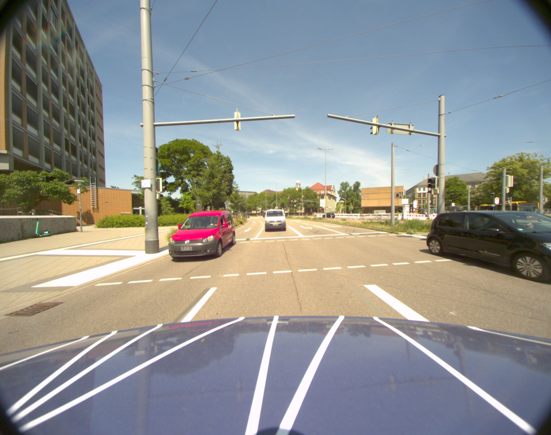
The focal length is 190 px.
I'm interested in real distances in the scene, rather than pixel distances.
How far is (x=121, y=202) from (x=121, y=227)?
8.42 metres

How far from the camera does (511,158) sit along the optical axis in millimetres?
64461

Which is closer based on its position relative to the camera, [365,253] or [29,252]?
[365,253]

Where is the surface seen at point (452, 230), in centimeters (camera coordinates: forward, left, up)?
(599, -546, -33)

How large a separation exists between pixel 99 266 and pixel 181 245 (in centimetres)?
282

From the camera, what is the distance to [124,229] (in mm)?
20111

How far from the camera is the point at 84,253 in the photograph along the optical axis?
27.5 feet

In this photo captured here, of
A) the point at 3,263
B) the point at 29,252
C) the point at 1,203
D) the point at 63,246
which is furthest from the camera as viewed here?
the point at 1,203

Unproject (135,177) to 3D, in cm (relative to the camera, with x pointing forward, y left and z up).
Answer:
(6851, 4982, 1506)

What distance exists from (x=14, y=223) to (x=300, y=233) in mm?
16681

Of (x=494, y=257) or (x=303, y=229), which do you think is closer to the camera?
(x=494, y=257)

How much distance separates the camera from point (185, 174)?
44.9 meters

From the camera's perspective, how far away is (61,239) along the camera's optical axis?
1220cm

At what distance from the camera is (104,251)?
29.1 feet

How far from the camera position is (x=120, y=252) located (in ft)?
28.7

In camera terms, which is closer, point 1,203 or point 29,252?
point 29,252

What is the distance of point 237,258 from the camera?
7.50m

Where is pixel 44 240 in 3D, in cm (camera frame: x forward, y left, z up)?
(1166, 1399, -123)

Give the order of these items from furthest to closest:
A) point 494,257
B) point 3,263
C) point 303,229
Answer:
point 303,229
point 3,263
point 494,257

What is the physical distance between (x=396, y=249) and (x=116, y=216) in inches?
1153

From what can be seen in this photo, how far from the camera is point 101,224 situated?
2092cm

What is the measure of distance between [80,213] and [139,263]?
89.3 feet

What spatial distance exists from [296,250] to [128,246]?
8670 mm
